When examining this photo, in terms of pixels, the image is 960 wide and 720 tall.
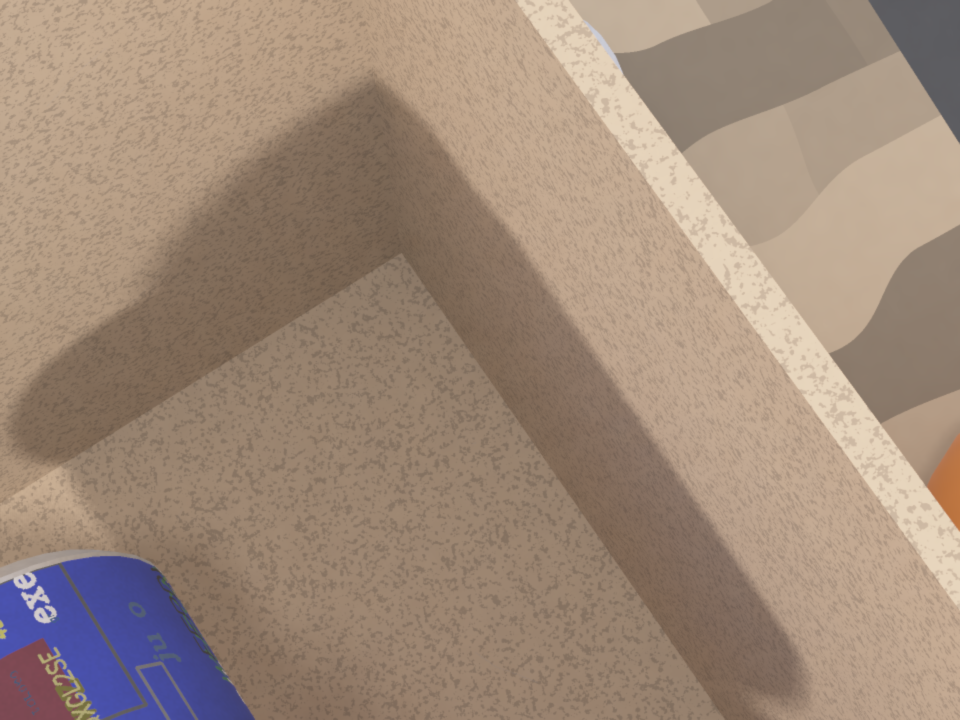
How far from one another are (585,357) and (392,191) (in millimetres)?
97

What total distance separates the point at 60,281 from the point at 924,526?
20.4 centimetres

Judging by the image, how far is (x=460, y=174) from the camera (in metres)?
0.50

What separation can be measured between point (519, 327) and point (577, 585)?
0.251 ft

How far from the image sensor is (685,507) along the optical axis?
49.3 cm

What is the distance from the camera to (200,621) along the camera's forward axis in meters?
0.59

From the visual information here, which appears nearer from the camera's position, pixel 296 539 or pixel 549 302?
pixel 549 302

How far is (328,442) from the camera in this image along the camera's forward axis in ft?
1.98

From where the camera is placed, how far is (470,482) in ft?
1.97

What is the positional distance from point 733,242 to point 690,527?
0.406 feet

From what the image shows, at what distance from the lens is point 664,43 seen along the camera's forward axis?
0.63 meters

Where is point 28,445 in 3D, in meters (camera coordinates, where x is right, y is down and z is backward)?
(-0.092, 0.017, -0.582)

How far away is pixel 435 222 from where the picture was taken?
55.6 cm

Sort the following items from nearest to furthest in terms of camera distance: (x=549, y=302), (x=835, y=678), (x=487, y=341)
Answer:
(x=835, y=678)
(x=549, y=302)
(x=487, y=341)

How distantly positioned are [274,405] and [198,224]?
3.10 inches

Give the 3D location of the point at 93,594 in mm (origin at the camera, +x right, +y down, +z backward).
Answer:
(-64, 39, -473)

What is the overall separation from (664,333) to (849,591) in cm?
4.8

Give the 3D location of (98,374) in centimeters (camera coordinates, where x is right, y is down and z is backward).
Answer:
(-7.6, 0.3, -57.1)

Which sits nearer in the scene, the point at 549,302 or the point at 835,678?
the point at 835,678

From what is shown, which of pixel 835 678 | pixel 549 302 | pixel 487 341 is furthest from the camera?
pixel 487 341

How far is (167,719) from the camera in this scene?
461mm

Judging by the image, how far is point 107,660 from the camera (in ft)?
1.52
